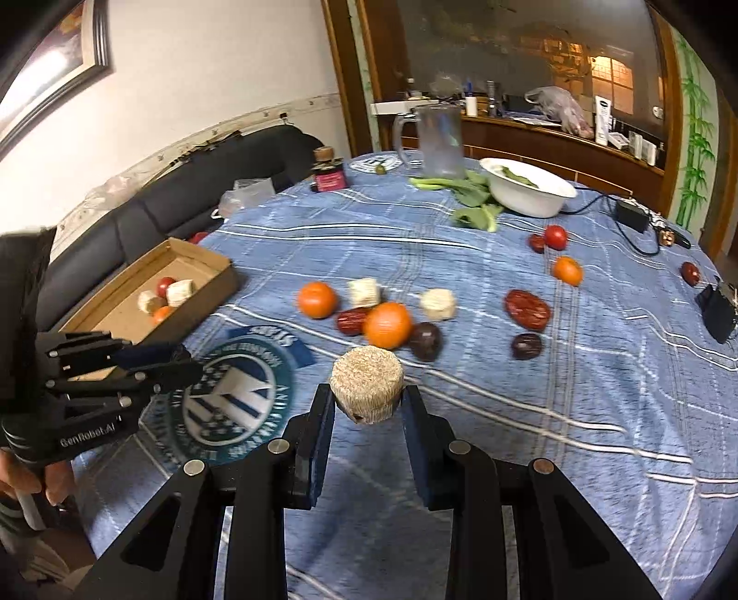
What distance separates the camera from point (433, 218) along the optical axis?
35.1cm

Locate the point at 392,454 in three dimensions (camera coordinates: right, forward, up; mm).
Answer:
(17, 154, -81)

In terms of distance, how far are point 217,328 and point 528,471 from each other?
27.6cm

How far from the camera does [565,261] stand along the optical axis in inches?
8.70

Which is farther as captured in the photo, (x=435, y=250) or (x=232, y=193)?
(x=232, y=193)

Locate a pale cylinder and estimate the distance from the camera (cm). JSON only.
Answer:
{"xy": [367, 385], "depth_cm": 10.8}

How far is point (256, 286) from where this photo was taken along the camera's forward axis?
300 millimetres

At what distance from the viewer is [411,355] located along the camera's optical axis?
20.3 cm

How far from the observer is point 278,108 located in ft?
3.813

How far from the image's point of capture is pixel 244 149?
3.353 ft

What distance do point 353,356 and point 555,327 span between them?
0.592ft

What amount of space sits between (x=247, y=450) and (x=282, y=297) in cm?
15.4

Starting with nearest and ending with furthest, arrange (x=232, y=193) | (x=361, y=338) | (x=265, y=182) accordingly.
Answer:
(x=361, y=338)
(x=232, y=193)
(x=265, y=182)

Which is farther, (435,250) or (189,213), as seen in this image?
(189,213)

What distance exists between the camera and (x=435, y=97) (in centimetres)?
96.8

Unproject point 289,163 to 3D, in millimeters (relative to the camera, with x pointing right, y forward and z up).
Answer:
(-352, 1153, 724)

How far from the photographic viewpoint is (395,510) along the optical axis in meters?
0.129

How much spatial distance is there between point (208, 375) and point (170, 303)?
11.6 cm
